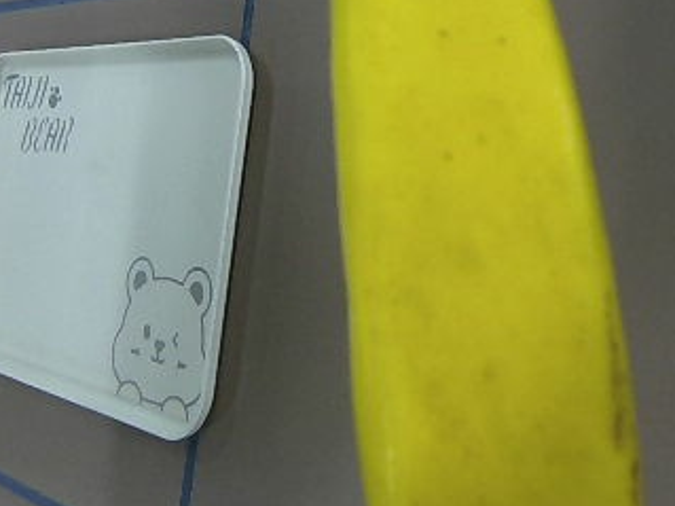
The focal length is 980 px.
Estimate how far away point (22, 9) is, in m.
0.888
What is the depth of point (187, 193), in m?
0.675
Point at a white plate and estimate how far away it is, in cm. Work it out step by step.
Location: (96, 229)
Opposite edges: (74, 400), (120, 46)
Span in pixels = sqrt((120 - 74)**2 + (400 - 46)**2) = 357 px
Real span ~ 26.9 cm
Depth = focal length * real span / span in pixels = 980 * 26.9 / 357 = 73.8 cm
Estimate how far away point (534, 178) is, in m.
0.120
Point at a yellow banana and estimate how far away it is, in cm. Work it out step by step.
Location: (491, 371)
Opposite edges: (345, 244), (602, 222)
Span in pixels = sqrt((602 - 345)**2 + (244 - 222)**2) = 258 px
Real span ~ 3.2 cm
Depth = focal length * real span / span in pixels = 980 * 3.2 / 258 = 12.2 cm
